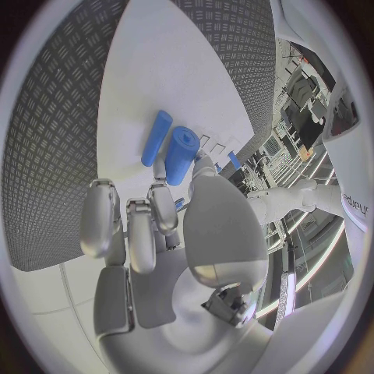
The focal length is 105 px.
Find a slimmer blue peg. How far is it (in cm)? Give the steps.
Location: (156, 138)
Edge pixels: (143, 164), (167, 113)
Apparent span = sqrt((167 - 143)^2 + (164 - 113)^2) = 56 px
Real span ≈ 5.0 cm
Distance = focal length * real span / apparent span = 105 * 5.0 / 56 = 9.4 cm
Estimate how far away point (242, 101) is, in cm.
13.5
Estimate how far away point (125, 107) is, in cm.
6.5
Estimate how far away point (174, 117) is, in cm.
9.8
